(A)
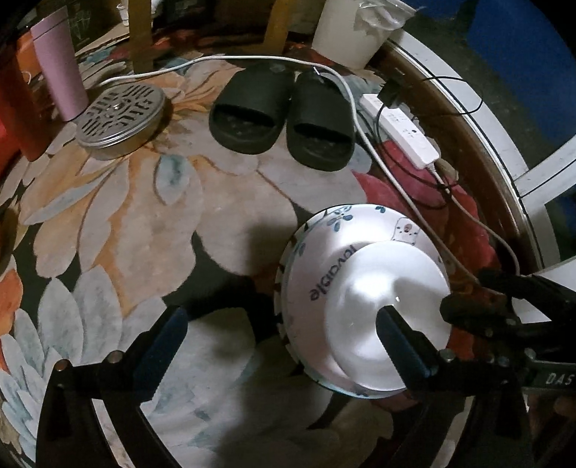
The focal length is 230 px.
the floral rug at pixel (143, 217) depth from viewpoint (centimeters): 21.2
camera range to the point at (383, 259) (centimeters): 16.4
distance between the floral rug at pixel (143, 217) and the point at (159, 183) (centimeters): 4.6
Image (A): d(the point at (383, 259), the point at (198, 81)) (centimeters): 39.0
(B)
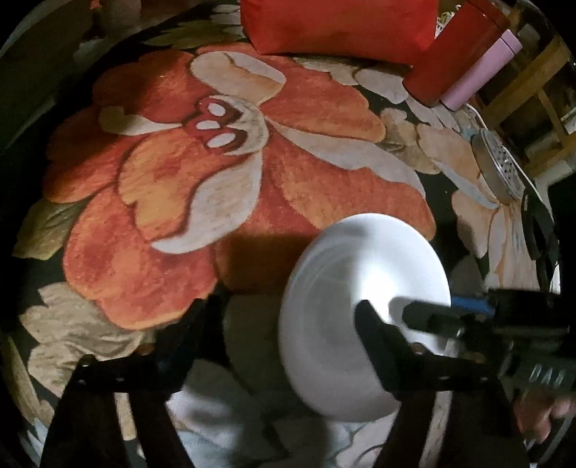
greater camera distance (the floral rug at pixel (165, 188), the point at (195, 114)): point at (195, 114)
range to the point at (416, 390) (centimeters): 5.5
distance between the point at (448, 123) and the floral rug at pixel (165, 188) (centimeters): 39.8
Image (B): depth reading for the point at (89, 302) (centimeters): 10.6
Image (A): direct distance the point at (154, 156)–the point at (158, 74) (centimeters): 22.3
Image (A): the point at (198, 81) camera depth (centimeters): 31.0
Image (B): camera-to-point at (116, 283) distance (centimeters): 11.6
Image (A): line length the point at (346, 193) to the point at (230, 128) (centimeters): 17.7
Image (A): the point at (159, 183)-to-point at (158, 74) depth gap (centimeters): 7.0
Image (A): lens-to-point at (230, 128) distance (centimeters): 27.7
